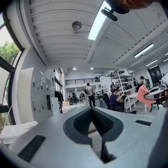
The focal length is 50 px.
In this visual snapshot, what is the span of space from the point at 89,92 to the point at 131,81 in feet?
8.912

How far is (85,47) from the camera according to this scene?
1.578 metres

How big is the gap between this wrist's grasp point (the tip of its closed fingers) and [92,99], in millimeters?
2990

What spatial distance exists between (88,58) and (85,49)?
44.8 cm

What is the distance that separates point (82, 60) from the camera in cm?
227.9

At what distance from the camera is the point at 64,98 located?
17.485 ft

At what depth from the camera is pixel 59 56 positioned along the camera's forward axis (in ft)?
5.929

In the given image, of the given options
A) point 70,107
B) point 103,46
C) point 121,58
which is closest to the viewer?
point 103,46

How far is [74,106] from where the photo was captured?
4.371 metres

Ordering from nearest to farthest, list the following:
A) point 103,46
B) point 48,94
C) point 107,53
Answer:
point 48,94
point 103,46
point 107,53

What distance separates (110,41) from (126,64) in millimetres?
3017

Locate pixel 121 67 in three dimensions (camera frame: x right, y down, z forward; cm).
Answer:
(267.7, -122.9, 291.9)

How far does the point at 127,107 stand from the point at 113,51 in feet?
9.135

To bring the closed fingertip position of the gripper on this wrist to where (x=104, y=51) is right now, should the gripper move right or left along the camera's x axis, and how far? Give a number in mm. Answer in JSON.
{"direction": "right", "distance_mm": 829}

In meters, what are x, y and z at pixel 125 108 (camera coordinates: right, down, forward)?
(1.904, 1.200, 1.717)

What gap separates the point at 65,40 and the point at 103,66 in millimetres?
2203

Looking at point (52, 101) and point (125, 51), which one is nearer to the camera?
point (52, 101)

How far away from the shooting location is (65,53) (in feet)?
5.757

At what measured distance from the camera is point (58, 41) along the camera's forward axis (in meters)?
1.175

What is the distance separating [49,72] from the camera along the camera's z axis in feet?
7.437

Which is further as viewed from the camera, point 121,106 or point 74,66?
point 74,66

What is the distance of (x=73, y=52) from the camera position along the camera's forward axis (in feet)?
5.754

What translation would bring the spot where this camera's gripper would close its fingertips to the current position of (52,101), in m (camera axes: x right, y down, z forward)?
(-1.012, 0.484, 1.258)

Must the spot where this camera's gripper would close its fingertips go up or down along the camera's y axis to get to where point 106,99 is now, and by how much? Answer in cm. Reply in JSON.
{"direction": "down", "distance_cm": 64.6}

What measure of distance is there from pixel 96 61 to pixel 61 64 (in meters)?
1.767

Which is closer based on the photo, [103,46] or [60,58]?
[103,46]

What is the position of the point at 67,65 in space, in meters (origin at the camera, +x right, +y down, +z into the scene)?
(-0.761, -0.847, 2.129)
